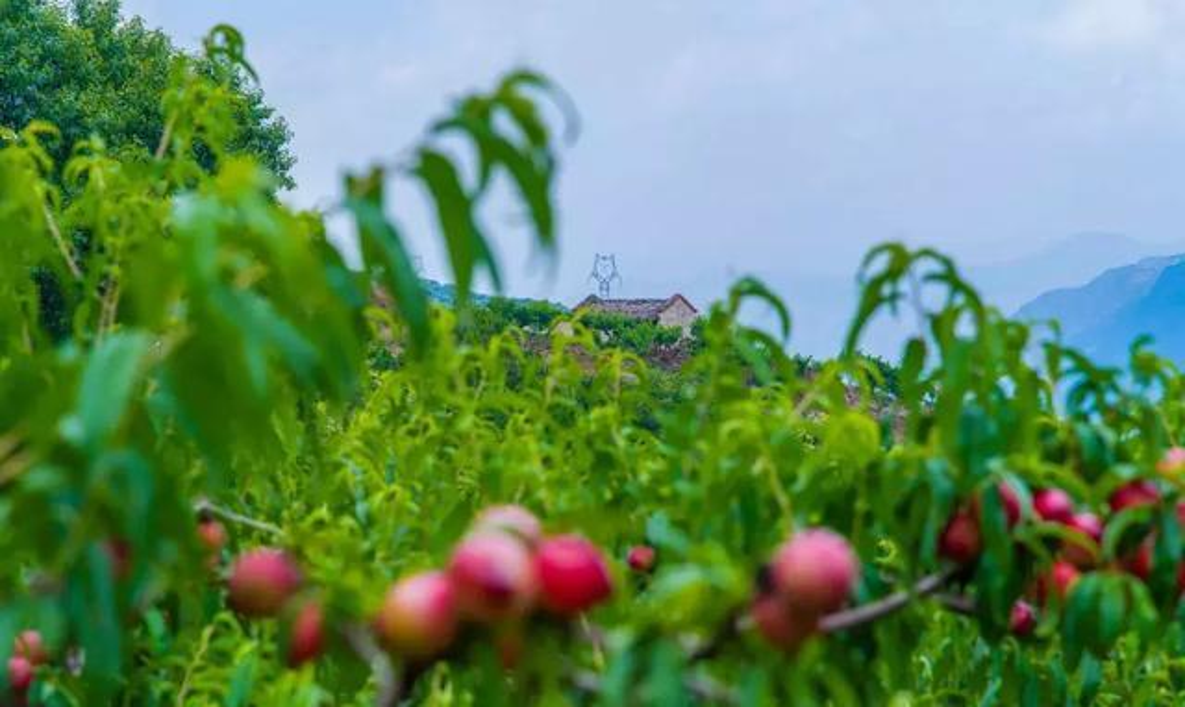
Quick check: width of the red peach near x=419, y=615?
Answer: 0.06 metres.
the thin twig near x=884, y=604 how wide
Answer: 0.01 metres.
